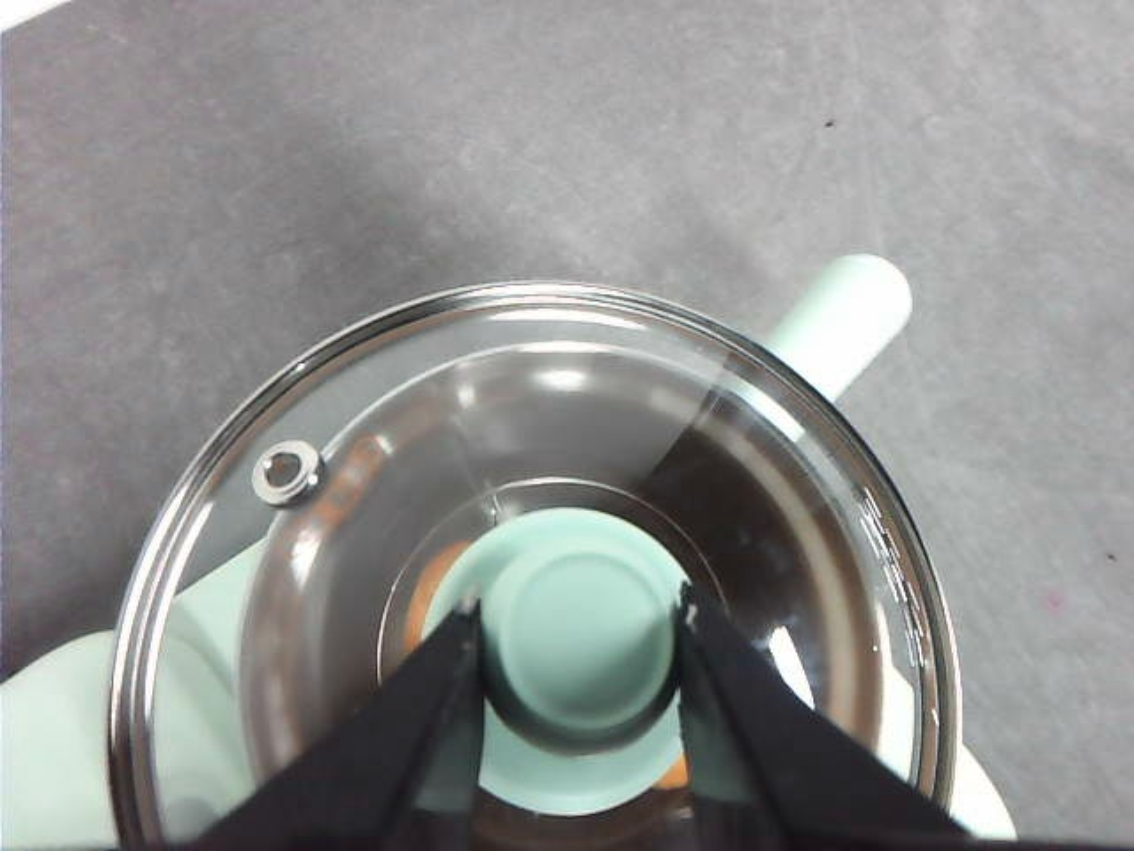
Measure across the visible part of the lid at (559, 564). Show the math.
True size ≈ 15.3 cm
Edges: (139, 564), (927, 564)
Size in pixels = 927 − 139 = 788 px
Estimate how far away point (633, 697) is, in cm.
10.8
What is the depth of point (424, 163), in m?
0.40
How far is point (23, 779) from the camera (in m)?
0.23
